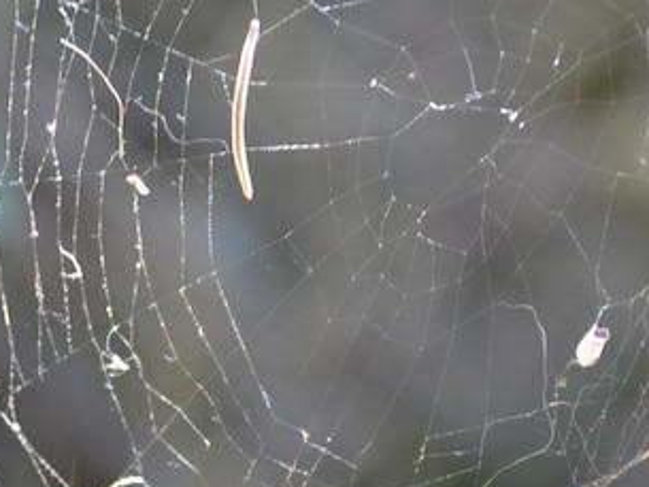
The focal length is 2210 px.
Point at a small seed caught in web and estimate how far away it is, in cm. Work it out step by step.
Position in the image: (241, 107)
Edges: (245, 198), (254, 18)
Apparent size = √((254 − 245)² + (198 − 18)²) = 180 px
Real size ≈ 1.9 cm
Depth = focal length × real size ÷ apparent size = 2210 × 1.9 ÷ 180 = 23.3 cm
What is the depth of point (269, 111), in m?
0.279
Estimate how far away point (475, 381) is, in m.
0.285
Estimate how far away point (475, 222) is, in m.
0.282
